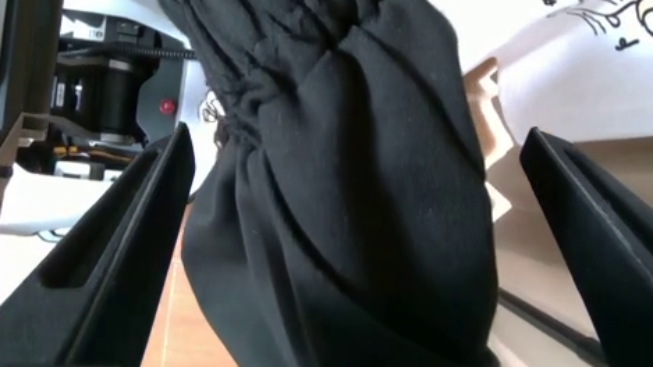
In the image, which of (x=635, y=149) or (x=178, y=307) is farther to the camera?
(x=178, y=307)

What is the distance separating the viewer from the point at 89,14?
2.718 feet

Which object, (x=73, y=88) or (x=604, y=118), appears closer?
(x=604, y=118)

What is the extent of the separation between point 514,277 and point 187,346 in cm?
82.8

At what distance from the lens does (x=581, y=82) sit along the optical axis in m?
0.642

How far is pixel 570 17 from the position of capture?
57.0 cm

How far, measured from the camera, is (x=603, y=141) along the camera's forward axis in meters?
0.690

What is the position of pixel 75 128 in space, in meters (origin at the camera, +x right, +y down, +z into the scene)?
(-0.473, -0.104, 0.835)

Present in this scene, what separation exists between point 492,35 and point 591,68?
14.0 cm

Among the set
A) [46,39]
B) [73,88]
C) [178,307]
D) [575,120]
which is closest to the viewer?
[46,39]

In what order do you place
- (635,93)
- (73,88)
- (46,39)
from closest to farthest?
(46,39), (635,93), (73,88)

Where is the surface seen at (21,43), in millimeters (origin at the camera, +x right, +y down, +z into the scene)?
(-236, -108, 337)

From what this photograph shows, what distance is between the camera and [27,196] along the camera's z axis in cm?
81.0

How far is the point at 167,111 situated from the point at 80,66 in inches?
7.85

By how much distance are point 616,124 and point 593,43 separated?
127mm

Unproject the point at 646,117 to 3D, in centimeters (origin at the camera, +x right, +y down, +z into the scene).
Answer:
(41.2, -8.5, 56.8)

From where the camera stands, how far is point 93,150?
91.5cm

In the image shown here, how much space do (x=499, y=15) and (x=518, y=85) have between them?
0.779ft

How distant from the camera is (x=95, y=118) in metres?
0.869

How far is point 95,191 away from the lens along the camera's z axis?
2.748ft

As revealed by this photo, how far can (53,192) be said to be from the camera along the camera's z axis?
820 millimetres

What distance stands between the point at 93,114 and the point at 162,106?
0.476 feet

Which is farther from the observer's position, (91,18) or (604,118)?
(91,18)
